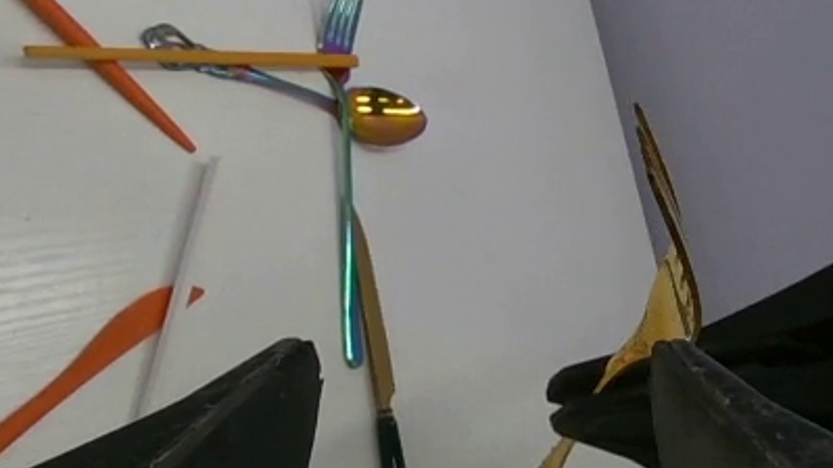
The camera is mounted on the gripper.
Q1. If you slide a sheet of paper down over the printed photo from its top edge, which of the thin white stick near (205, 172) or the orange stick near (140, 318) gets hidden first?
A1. The thin white stick.

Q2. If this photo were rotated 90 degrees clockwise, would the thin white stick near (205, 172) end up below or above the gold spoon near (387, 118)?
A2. Above.

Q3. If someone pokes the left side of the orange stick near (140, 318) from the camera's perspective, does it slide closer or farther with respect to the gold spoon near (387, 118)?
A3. Closer.

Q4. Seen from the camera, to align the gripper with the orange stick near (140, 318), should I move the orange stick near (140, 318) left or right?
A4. Right.

